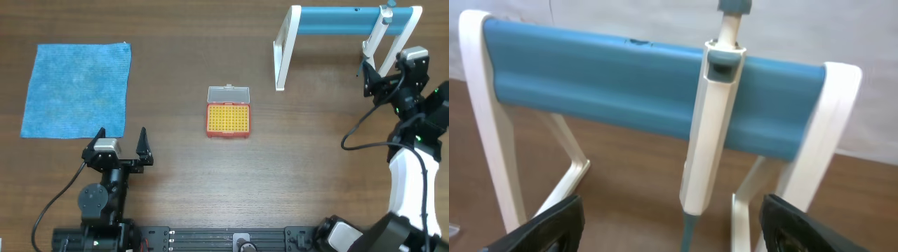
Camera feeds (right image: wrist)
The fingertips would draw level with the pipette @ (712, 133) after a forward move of 0.06 m.
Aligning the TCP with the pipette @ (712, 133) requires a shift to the right.
